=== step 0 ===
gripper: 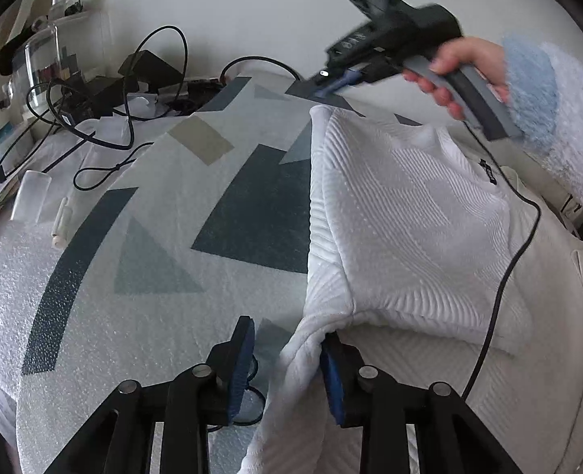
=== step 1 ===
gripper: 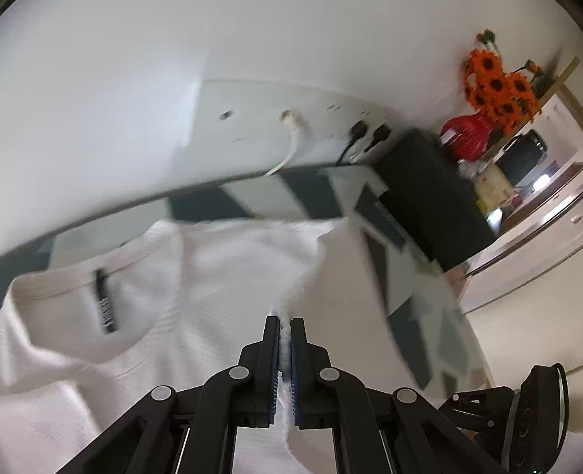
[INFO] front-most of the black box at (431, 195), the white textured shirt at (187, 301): white textured shirt
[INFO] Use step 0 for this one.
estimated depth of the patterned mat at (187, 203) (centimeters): 17.5
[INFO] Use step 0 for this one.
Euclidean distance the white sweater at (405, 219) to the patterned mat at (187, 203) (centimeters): 17.6
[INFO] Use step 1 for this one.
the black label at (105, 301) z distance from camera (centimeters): 19.1
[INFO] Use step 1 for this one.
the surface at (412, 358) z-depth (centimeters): 31.8
